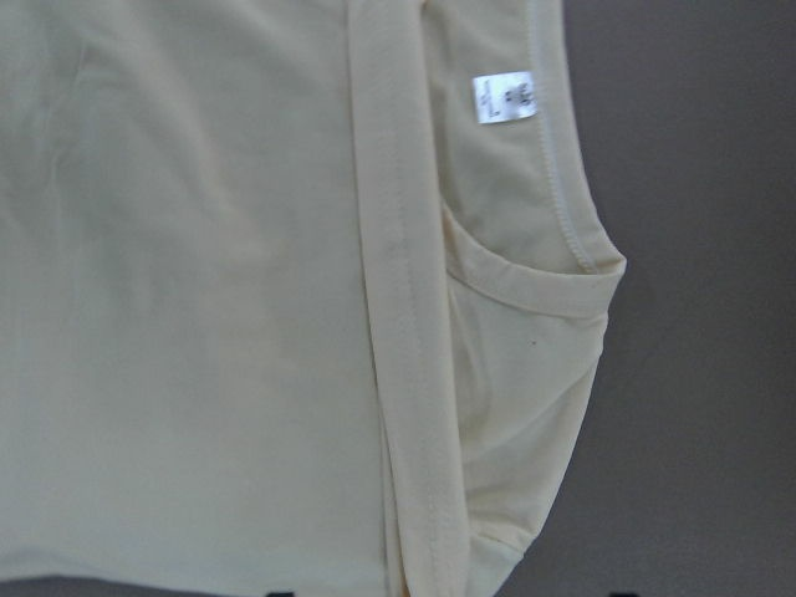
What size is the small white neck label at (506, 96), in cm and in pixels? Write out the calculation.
Real size ≈ 2.5 cm
Edges: (475, 101), (532, 92)
Size in the image = sqrt((532 - 475)^2 + (101 - 92)^2) = 58 px
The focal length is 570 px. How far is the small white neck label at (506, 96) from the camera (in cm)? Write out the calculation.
Distance = focal length * real size / size in the image = 570 * 2.5 / 58 = 24.6 cm
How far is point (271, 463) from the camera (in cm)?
25.8
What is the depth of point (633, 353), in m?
0.255
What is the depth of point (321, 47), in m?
0.251
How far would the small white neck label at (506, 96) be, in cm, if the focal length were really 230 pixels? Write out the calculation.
Distance = focal length * real size / size in the image = 230 * 2.5 / 58 = 9.9 cm
